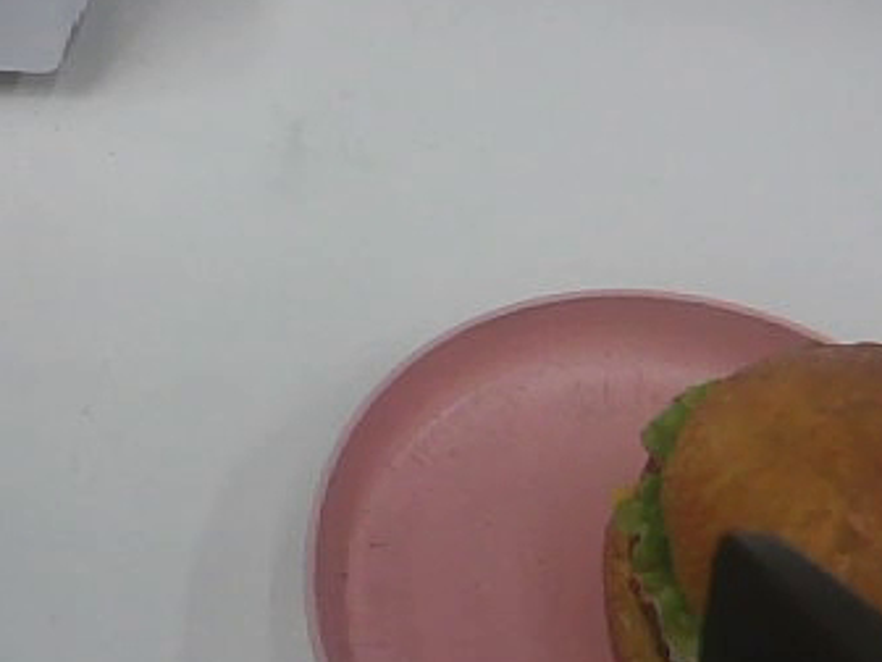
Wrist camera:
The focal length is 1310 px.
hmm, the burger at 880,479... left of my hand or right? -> right
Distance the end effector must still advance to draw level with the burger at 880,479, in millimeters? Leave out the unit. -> 154
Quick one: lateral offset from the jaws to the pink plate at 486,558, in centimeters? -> right by 5.1
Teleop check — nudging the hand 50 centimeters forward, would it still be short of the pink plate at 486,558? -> nope
